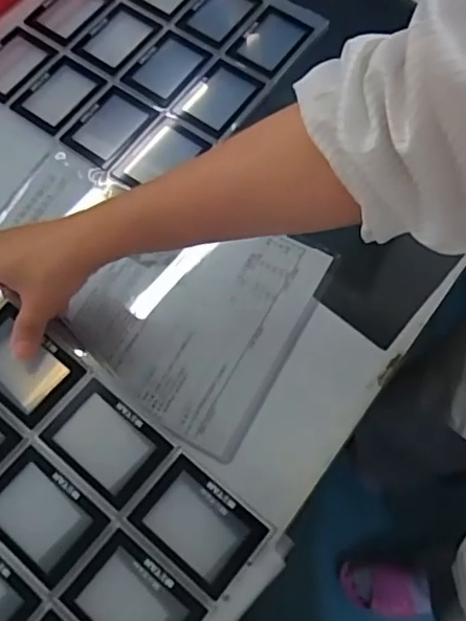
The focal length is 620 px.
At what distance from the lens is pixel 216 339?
550 millimetres

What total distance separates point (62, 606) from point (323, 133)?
0.360 m

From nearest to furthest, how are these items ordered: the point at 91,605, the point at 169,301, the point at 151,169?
the point at 91,605, the point at 169,301, the point at 151,169

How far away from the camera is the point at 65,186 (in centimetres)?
61.1

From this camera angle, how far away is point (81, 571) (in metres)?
0.444

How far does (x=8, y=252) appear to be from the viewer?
0.443 m

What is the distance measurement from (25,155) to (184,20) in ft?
0.764

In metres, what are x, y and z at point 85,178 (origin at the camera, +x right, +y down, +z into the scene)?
(-0.146, -0.132, 0.615)

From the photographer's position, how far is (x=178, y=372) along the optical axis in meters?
0.542

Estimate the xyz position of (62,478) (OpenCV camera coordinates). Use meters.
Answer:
(-0.127, 0.124, 0.468)

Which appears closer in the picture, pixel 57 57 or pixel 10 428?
pixel 10 428

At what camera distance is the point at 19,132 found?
633 mm

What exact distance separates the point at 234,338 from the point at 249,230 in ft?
0.500

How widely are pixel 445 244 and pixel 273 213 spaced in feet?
0.364

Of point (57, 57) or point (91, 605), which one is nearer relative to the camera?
point (91, 605)

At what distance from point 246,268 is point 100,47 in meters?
0.316

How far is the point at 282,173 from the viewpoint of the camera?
38.9 cm

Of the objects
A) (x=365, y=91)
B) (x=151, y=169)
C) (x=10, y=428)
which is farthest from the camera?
(x=151, y=169)

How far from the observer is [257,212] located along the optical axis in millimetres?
405

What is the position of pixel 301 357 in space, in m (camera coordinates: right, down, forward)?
(0.061, 0.041, 0.549)

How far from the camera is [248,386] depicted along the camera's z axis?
21.25 inches

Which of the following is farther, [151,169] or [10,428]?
[151,169]

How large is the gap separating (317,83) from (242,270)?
0.234m
